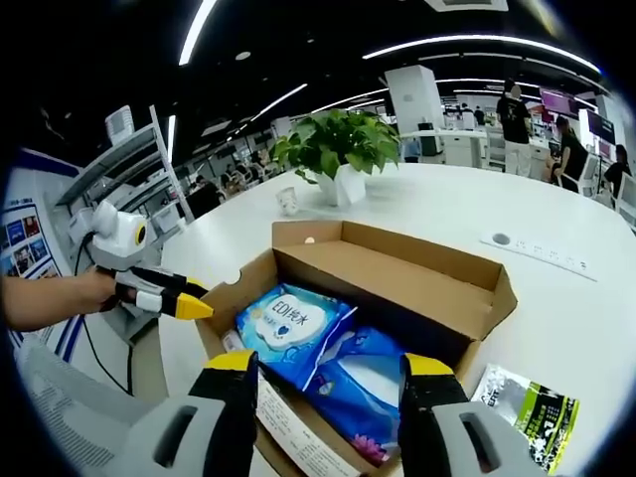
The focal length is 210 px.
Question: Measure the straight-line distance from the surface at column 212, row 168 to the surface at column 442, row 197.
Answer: Estimated: 255.0 inches.

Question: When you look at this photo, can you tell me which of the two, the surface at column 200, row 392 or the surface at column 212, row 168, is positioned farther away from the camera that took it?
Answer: The surface at column 212, row 168 is farther.

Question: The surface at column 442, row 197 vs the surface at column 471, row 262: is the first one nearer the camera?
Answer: No

